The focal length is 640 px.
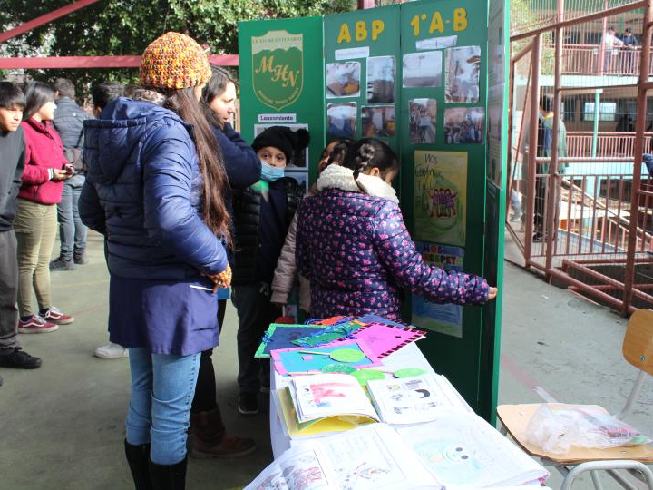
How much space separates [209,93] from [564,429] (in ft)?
6.23

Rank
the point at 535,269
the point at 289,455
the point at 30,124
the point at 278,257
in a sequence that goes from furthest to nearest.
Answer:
1. the point at 535,269
2. the point at 30,124
3. the point at 278,257
4. the point at 289,455

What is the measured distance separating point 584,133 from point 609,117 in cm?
37

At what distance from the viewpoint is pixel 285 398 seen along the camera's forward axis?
1799 millimetres

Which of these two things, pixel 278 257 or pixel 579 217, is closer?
pixel 278 257

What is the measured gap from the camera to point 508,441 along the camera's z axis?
1572 millimetres

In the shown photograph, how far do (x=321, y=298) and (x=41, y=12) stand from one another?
1002cm

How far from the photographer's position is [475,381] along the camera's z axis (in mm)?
3122

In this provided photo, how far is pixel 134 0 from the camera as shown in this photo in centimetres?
986

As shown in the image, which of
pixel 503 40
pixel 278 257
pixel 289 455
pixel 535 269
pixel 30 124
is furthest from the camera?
pixel 535 269

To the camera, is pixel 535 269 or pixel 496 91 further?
pixel 535 269

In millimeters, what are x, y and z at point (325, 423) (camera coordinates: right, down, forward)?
(-4, 465, 1672)

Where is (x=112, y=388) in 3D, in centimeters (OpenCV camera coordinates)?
(-130, 87, 385)

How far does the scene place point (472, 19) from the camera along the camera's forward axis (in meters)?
2.76

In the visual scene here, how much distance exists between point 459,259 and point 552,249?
404 cm

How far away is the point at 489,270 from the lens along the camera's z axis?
277cm

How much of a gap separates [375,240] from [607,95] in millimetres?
5798

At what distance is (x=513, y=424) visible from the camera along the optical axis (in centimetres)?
241

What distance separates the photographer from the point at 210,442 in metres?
3.03

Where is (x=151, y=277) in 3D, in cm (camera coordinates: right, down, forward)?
(-58, 11, 209)

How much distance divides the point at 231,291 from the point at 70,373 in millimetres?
1401

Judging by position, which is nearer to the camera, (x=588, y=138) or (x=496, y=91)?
(x=496, y=91)

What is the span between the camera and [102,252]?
25.1ft
